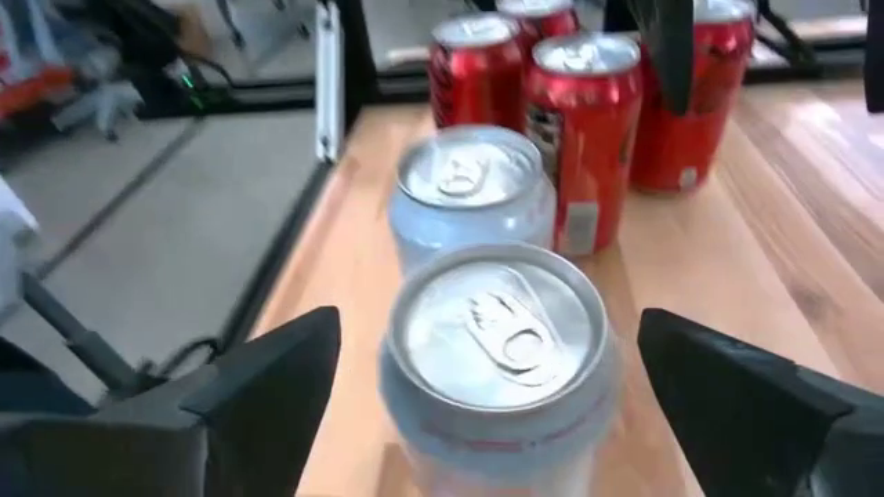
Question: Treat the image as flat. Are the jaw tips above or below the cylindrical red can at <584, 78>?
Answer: below

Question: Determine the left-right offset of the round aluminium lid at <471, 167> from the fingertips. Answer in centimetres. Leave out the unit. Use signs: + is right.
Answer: -0.2

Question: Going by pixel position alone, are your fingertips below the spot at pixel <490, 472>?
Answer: no

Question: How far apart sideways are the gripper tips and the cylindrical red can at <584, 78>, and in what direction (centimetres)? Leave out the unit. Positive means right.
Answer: 5.6

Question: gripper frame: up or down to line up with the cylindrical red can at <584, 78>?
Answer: up

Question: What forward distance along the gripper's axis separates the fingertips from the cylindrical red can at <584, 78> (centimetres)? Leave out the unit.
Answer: 14.0

